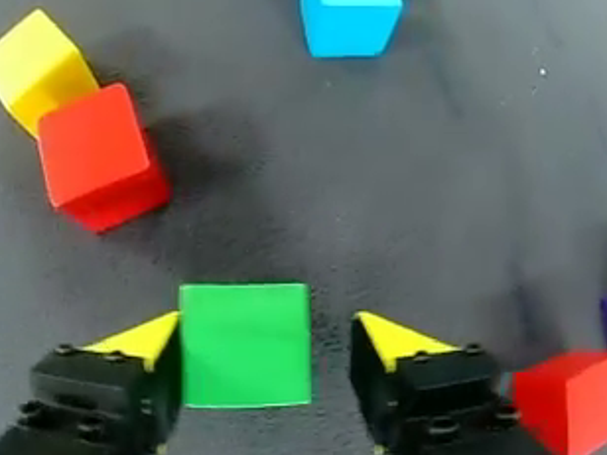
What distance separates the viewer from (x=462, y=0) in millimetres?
160

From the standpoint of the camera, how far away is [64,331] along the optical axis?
11.3 cm

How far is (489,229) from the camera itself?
0.13 m

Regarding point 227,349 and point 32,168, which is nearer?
point 227,349

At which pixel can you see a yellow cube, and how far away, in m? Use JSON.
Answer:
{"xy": [38, 65], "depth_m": 0.103}

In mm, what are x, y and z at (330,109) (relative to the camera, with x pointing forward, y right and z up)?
(140, 9, 41)

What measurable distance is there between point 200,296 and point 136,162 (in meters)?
0.04

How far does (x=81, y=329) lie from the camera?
0.375 ft

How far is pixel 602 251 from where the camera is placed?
0.14 meters

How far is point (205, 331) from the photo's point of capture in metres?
0.09

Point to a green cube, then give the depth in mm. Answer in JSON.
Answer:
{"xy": [247, 345], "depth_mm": 90}

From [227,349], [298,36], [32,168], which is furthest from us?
[298,36]

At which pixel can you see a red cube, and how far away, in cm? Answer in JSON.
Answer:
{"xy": [99, 156], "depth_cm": 9.8}

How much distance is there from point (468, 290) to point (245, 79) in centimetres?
10.5

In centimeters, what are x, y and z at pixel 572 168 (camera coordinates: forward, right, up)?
(14.3, 11.0, 2.0)

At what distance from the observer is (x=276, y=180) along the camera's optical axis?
13.2 cm

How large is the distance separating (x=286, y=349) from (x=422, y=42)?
12.9 cm

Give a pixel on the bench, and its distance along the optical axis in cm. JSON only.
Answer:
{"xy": [509, 164], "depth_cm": 14.1}

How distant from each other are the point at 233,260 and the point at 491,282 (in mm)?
84

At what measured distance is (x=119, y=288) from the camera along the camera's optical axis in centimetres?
11.9

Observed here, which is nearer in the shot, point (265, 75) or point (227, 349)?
point (227, 349)

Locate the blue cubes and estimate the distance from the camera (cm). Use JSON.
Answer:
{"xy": [351, 4], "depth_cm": 12.2}
